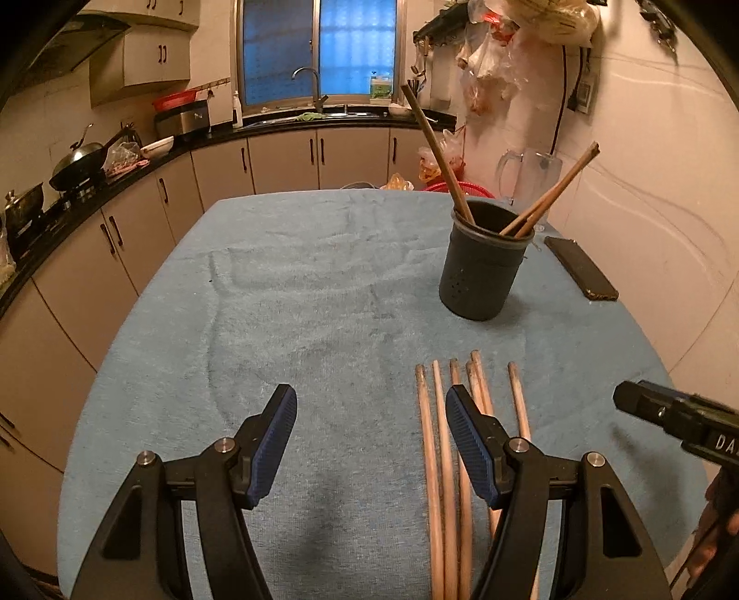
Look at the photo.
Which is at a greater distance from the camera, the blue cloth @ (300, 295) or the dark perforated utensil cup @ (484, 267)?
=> the blue cloth
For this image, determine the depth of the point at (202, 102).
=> approximately 1002 millimeters
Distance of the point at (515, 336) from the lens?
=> approximately 262 millimeters
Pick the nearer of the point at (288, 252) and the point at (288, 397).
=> the point at (288, 397)
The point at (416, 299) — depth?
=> approximately 295 millimeters
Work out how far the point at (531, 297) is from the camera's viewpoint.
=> approximately 309 millimeters
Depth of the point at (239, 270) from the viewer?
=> approximately 324 millimeters
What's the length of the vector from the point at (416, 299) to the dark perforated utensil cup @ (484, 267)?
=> approximately 84 millimeters
